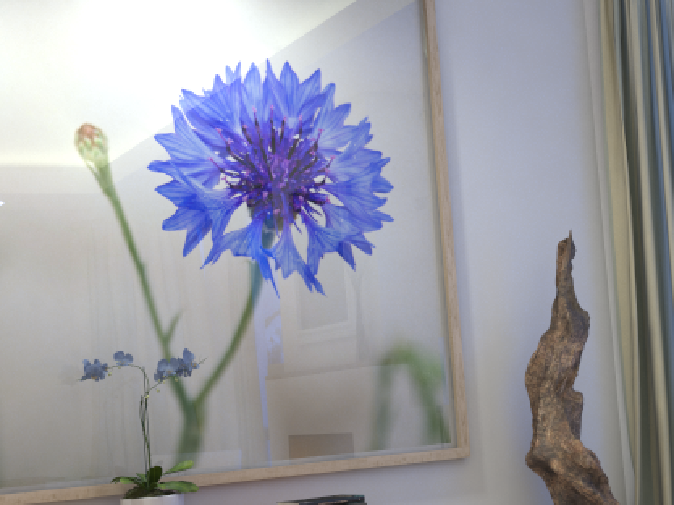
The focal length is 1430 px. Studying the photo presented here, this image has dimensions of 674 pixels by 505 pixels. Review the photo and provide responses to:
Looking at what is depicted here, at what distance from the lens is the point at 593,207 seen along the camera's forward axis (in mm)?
4583

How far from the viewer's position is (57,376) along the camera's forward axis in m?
3.82

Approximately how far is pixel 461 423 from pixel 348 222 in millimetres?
685

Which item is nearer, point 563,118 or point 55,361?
point 55,361

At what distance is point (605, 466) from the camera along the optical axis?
4.48 m

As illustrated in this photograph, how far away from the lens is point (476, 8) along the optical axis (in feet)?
14.7

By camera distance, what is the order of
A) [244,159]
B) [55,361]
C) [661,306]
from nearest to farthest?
[55,361], [244,159], [661,306]

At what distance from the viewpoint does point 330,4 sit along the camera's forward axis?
14.0 feet

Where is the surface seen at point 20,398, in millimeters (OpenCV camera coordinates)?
(-801, 376, 3773)

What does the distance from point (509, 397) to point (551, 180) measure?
711mm

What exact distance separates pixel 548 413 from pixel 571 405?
0.07m

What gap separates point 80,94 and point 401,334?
44.3 inches

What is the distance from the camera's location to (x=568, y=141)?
4574 mm

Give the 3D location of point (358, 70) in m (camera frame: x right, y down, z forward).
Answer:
(0.07, -0.54, 4.29)

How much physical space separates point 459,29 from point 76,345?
5.04 ft

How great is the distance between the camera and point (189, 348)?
13.0 feet

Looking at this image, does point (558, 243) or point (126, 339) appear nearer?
point (126, 339)

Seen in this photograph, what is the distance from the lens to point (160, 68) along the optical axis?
159 inches

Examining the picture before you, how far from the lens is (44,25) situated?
155 inches

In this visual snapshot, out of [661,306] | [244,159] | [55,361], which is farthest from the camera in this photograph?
[661,306]

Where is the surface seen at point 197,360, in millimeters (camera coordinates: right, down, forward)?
(-374, 295, 3976)

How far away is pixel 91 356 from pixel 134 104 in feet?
2.28

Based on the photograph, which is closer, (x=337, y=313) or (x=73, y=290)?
(x=73, y=290)
